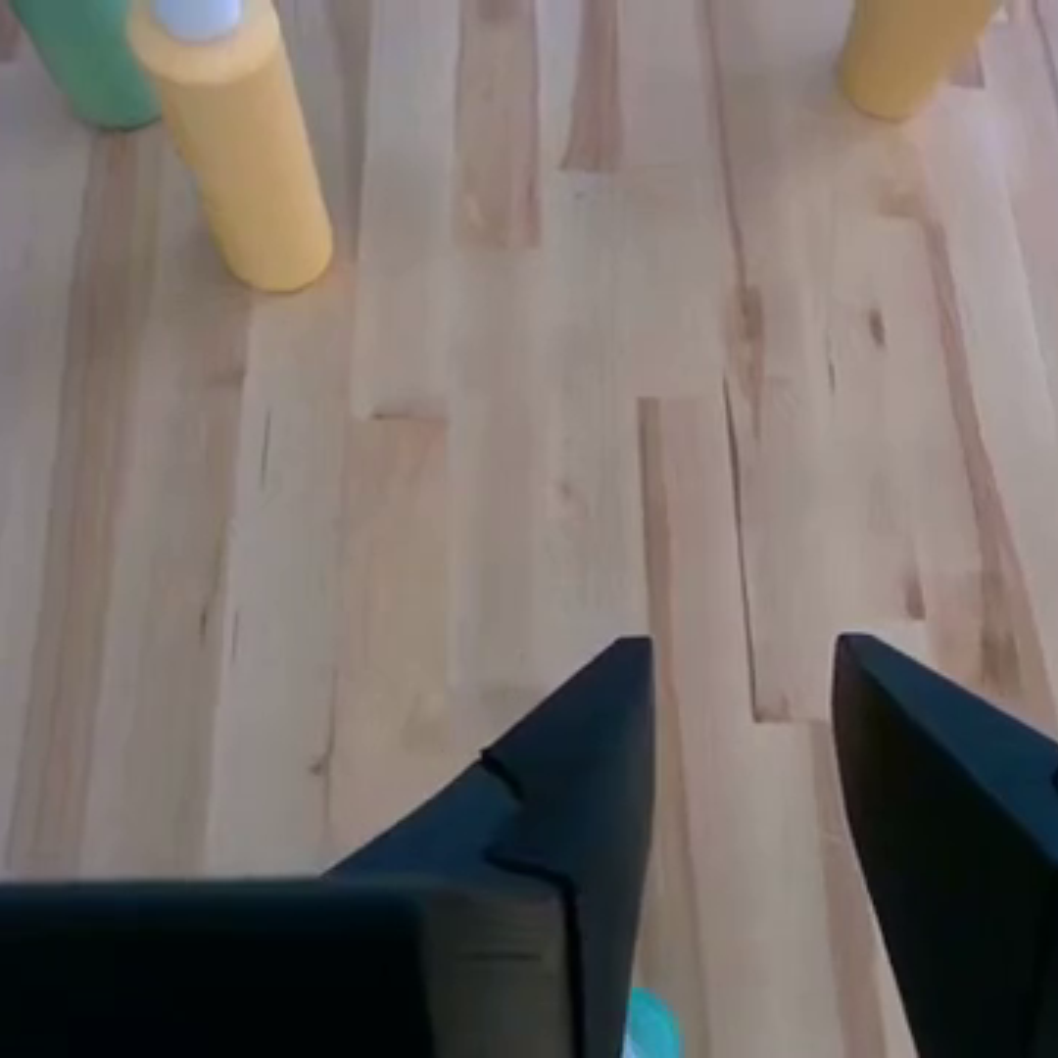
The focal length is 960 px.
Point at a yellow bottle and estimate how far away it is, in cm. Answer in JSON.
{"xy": [257, 145], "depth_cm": 35.3}
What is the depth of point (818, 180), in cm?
51.8
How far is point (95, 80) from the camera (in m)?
0.42
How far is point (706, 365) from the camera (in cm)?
47.0
